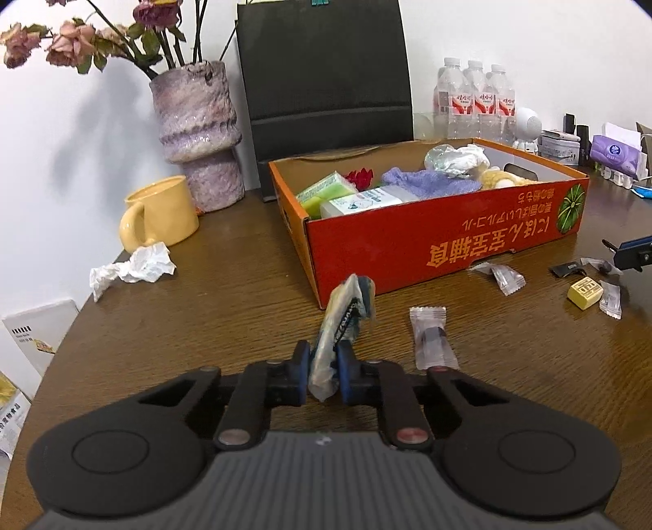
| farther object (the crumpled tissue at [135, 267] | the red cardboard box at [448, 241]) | crumpled tissue |
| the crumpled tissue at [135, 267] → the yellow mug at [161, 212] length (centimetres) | 8.7 |
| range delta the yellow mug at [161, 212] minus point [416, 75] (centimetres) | -15.1 |
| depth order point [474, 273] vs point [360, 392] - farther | point [474, 273] |
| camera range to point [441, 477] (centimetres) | 4.5 |
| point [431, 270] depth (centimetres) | 22.8 |
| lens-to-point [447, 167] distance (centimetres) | 29.6 |
